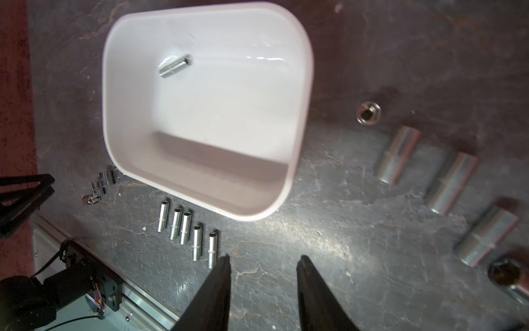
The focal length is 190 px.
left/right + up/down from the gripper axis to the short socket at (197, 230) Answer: 9.3 centimetres left; 11.1 centimetres down
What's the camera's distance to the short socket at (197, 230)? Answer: 26.6 centimetres
